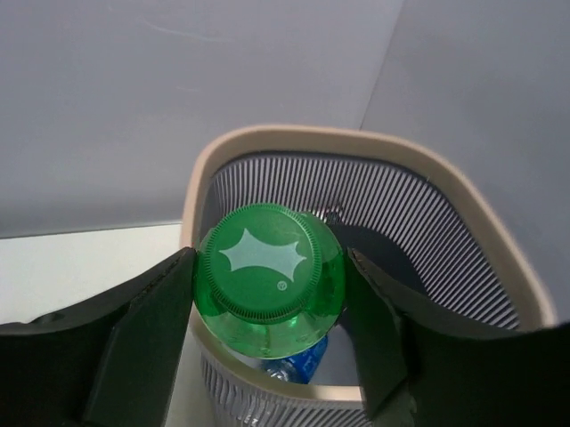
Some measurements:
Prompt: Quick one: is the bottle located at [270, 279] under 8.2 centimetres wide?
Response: Yes

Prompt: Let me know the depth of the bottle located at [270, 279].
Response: 12.5 centimetres

